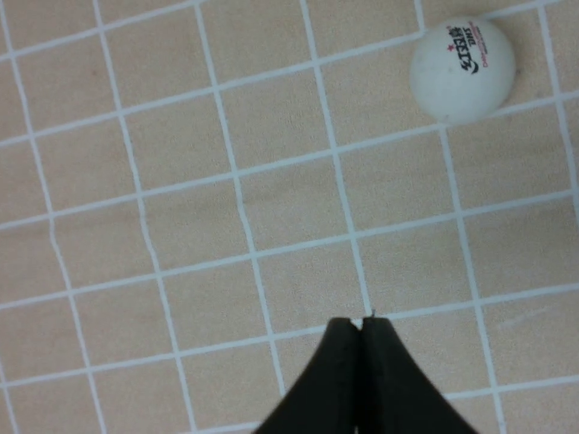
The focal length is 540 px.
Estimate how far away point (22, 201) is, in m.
0.266
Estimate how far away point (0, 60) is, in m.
0.261
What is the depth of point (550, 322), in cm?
23.3
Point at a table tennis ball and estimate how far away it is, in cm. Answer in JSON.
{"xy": [462, 67], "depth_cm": 19.4}
